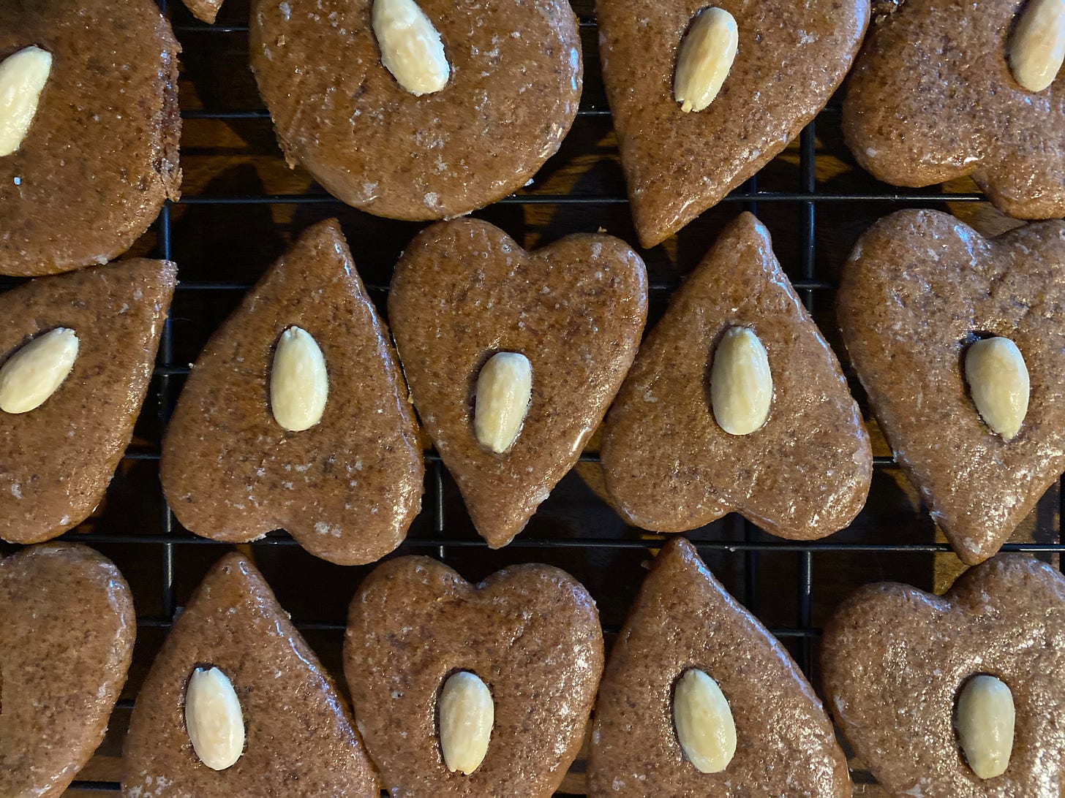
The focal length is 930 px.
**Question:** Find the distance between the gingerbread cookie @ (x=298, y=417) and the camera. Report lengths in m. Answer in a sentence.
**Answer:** From where the picture was taken, the gingerbread cookie @ (x=298, y=417) is about 0.186 meters away.

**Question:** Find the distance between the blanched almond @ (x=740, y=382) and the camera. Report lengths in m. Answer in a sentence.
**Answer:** From where the picture was taken, the blanched almond @ (x=740, y=382) is about 0.185 meters away.

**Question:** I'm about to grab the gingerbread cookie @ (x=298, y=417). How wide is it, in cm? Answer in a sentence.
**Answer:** To grasp the gingerbread cookie @ (x=298, y=417), the gripper must open about 4.8 centimeters.

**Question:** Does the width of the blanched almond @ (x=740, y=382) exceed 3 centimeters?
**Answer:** no

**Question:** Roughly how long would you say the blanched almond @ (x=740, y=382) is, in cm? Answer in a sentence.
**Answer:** The longest measurement of the blanched almond @ (x=740, y=382) is around 2.2 centimeters.

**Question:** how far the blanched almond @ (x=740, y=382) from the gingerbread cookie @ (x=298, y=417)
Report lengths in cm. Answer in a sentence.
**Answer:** A straight line from the blanched almond @ (x=740, y=382) to the gingerbread cookie @ (x=298, y=417) would be 8.9 centimeters long.

